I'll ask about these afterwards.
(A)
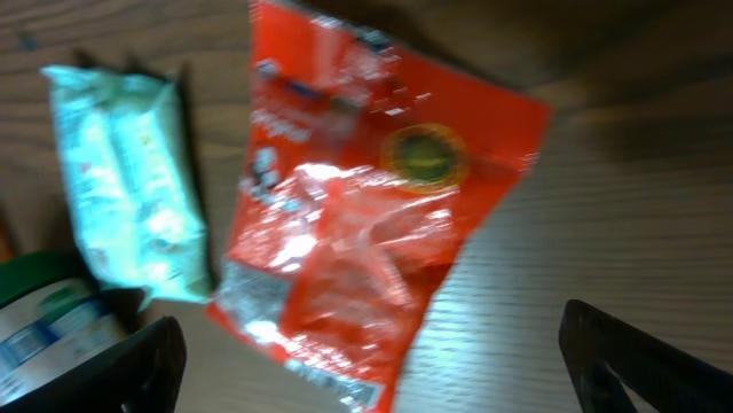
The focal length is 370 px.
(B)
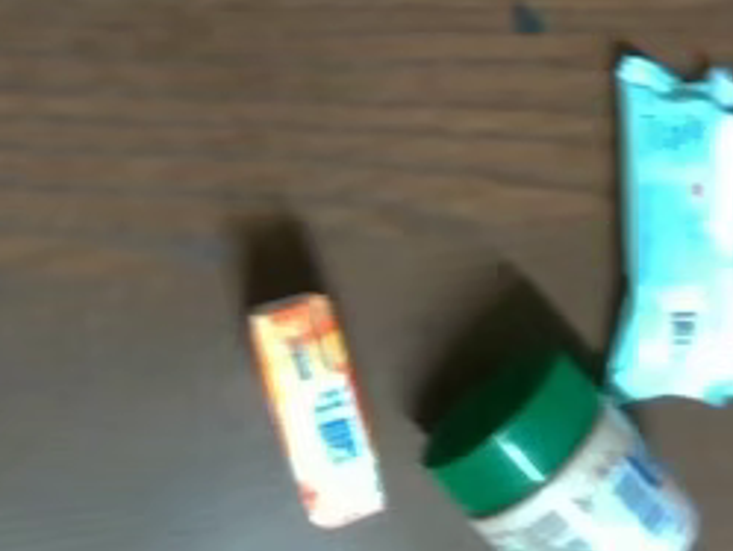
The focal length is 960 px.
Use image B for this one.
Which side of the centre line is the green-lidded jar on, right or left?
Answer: right
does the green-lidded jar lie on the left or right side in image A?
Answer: left
